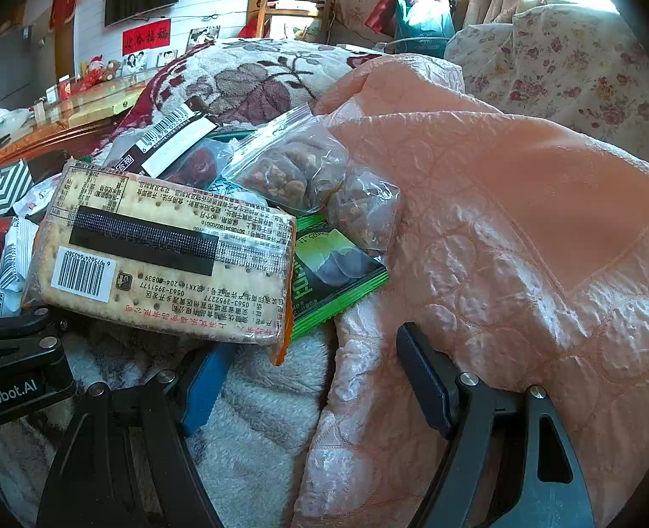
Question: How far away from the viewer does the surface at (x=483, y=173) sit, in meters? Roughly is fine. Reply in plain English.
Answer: Along the camera's viewing axis, the surface at (x=483, y=173) is 0.12 meters out.

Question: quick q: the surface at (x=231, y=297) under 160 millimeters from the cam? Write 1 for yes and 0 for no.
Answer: 1

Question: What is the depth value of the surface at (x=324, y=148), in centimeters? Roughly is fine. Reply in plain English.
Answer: The estimated depth of the surface at (x=324, y=148) from the camera is 15 centimeters.

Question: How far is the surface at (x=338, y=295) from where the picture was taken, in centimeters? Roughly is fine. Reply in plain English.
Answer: The z-distance from the camera to the surface at (x=338, y=295) is 11 centimeters.

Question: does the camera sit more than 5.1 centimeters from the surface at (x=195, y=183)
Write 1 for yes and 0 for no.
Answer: 1

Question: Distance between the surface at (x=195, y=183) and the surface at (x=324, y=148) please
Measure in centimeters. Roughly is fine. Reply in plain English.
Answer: The surface at (x=195, y=183) and the surface at (x=324, y=148) sit about 8 centimeters from each other.

